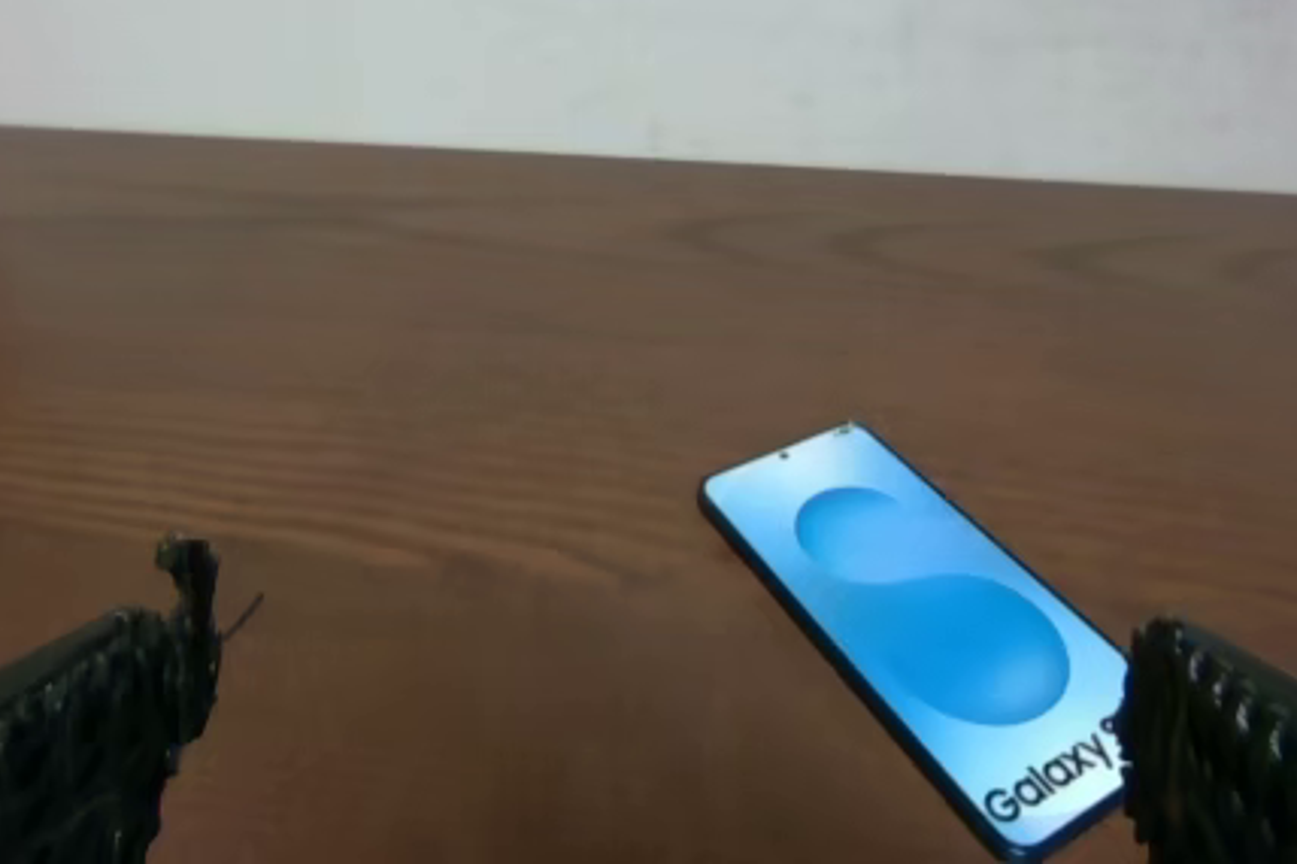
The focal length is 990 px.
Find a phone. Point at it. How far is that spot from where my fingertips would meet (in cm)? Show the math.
Where the fingertips would meet: pixel (651, 668), depth ≈ 9.5 cm
Phone: pixel (974, 662), depth ≈ 28.5 cm
Ahead = object depth - fingertip depth = 28.5 - 9.5 = 19.0 cm
Right of the fingertips ≈ 9.2 cm
Down from the fingertips ≈ 6.6 cm
Total distance = sqrt(ahead^2 + right^2 + down^2) = sqrt(19.0^2 + 9.2^2 + 6.6^2) = 22.1 cm
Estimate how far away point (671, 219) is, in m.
0.547
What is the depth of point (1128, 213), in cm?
56.9
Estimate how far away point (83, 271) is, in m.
0.481
